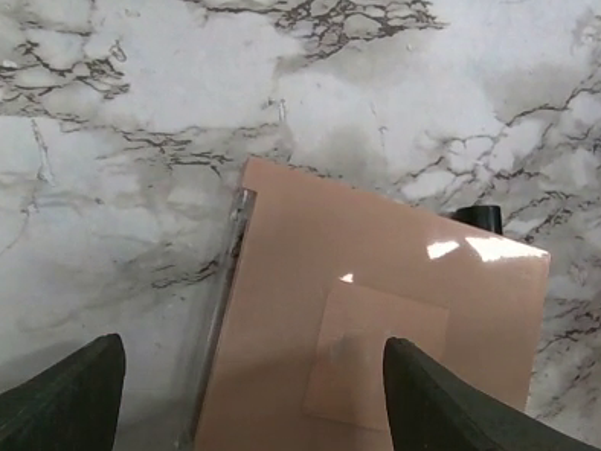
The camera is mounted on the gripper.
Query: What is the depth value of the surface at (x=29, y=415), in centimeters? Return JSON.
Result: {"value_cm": 9.1}
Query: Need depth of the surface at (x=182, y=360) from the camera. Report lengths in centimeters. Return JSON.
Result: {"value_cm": 17.0}
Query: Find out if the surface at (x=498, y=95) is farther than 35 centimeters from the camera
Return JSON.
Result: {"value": false}
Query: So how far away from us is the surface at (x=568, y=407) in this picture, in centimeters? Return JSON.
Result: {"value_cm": 24.3}
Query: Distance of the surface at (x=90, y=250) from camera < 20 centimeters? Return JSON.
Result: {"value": true}
